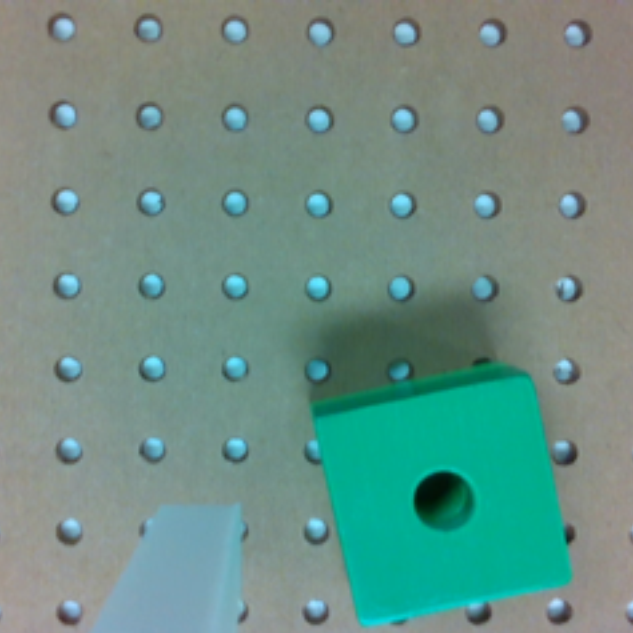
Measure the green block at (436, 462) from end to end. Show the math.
True size ≈ 6.1 cm
Edge pixels: (419, 381), (466, 603)
Apparent size = √((466 - 419)² + (603 - 381)²) = 227 px
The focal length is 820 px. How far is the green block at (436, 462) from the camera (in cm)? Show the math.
Depth = focal length × true size / apparent size = 820 × 6.1 / 227 = 22.0 cm
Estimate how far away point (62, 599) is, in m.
0.254
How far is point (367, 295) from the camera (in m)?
0.249
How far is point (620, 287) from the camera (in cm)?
25.1
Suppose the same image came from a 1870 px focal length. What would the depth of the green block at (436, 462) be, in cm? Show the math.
Depth = focal length × true size / apparent size = 1870 × 6.1 / 227 = 50.3 cm
